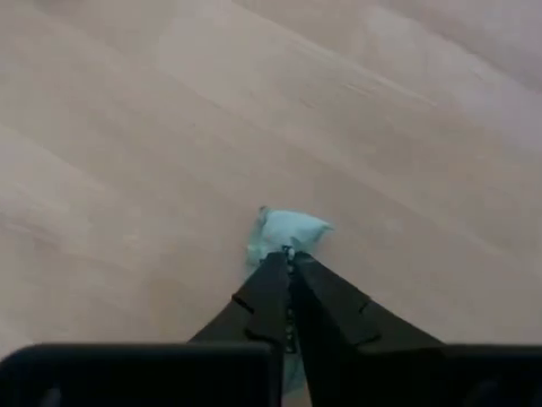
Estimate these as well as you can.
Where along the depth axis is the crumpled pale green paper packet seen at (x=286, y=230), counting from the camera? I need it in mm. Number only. 115
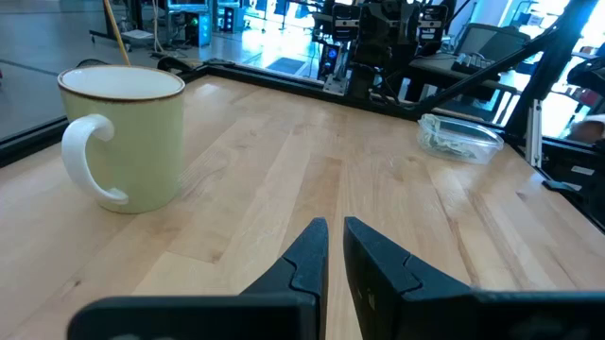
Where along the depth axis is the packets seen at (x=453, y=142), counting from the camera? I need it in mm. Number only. 561
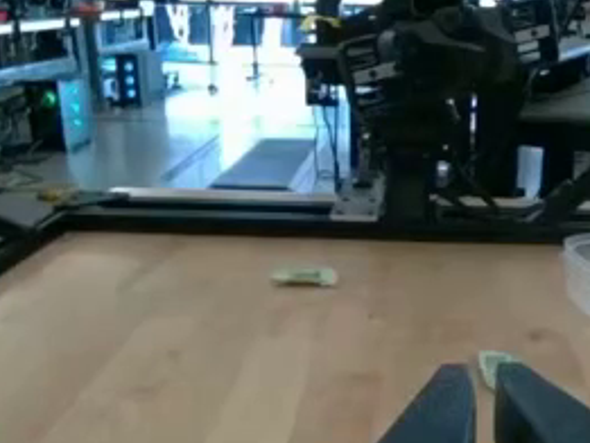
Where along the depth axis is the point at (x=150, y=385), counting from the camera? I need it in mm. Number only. 516
